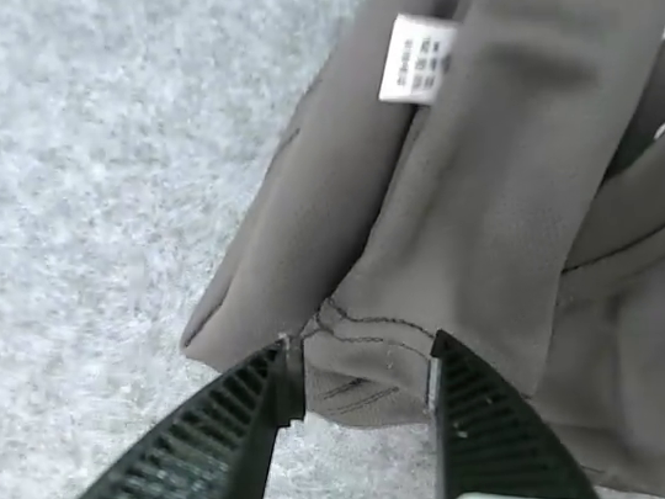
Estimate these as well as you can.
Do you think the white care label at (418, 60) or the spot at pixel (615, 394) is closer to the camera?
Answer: white care label at (418, 60)
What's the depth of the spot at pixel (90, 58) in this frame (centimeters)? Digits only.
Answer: 12.7
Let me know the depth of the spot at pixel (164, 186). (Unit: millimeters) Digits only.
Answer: 139
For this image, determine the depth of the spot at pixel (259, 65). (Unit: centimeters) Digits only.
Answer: 12.8
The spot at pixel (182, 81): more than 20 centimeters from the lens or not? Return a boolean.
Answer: false
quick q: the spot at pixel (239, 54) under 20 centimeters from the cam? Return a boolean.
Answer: true
